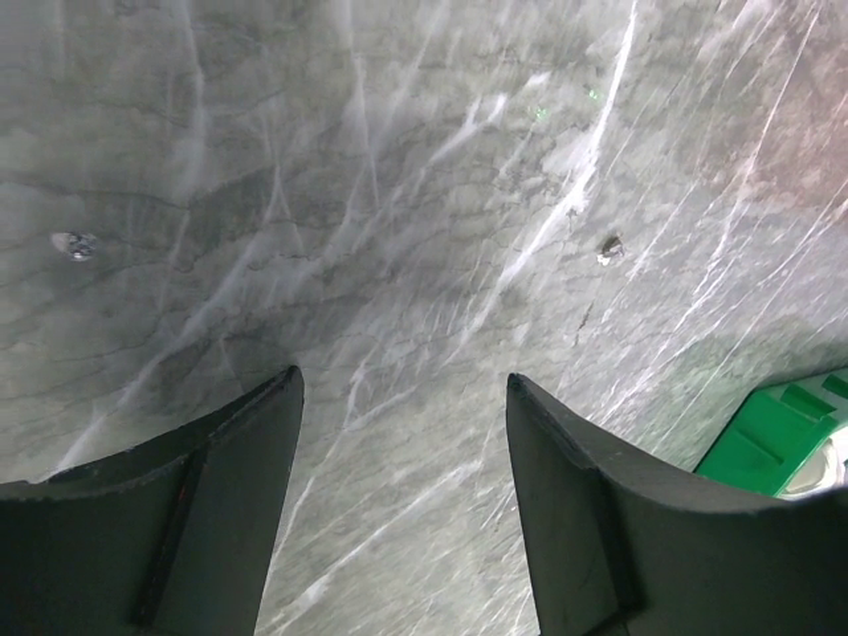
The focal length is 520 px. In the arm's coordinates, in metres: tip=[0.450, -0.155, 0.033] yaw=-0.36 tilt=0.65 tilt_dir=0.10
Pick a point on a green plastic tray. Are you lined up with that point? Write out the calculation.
Green plastic tray: at (782, 424)
Spot straight below the gripper: (370, 349)
Offset right in the picture ≈ 0.351 m
Offset up in the picture ≈ -0.206 m
Picture right, in the arm's axes = (cos(yaw), sin(yaw)) = (cos(-0.36), sin(-0.36)) = (0.936, -0.352)
Picture up, in the arm's axes = (-sin(yaw), cos(yaw)) = (0.352, 0.936)
Move = offset right × picture right + offset up × picture up = 0.351 × (0.936, -0.352) + (-0.206) × (0.352, 0.936) = (0.256, -0.316) m
New position = tip + move = (0.450, -0.155) + (0.256, -0.316) = (0.706, -0.471) m
Length of the move = √(0.256² + (-0.316)²) = 0.407 m
Lined up (within 0.02 m)? 0.407 ≥ 0.02, so no
